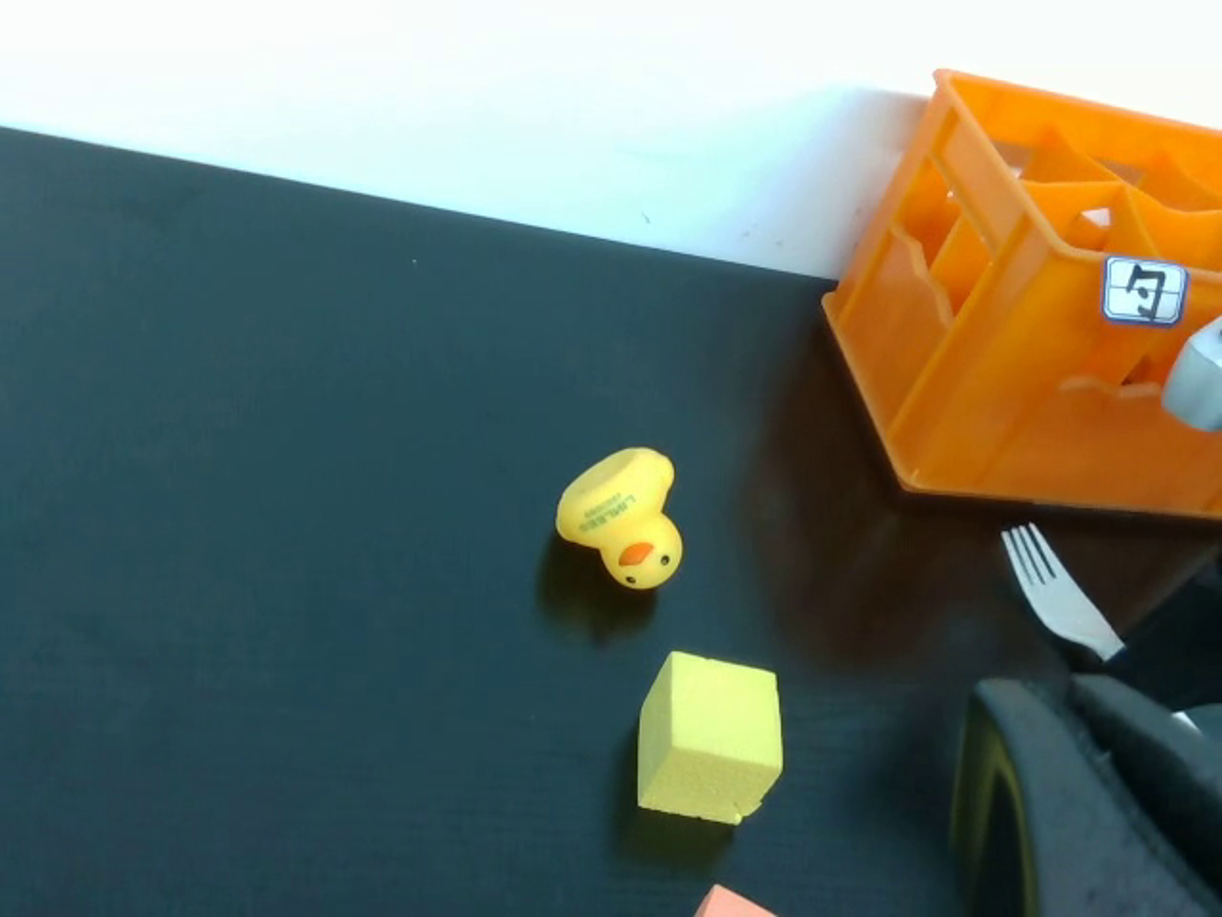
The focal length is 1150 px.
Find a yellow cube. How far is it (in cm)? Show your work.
Location: (711, 715)
Endpoints: (697, 815), (726, 663)
Size in the image = √((726 − 697)² + (815 − 663)²) = 155 px
True size ≈ 4.9 cm
Depth = focal length × true size ÷ size in the image = 1150 × 4.9 ÷ 155 = 36.4 cm
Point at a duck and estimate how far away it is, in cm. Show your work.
Location: (608, 511)
Endpoints: (583, 473), (682, 551)
Size in the image = √((682 − 583)² + (551 − 473)²) = 126 px
True size ≈ 4.9 cm
Depth = focal length × true size ÷ size in the image = 1150 × 4.9 ÷ 126 = 44.7 cm
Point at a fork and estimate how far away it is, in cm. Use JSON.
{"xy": [1058, 600], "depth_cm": 50.7}
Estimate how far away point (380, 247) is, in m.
0.56
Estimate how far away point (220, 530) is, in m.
0.41
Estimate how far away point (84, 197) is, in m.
0.53
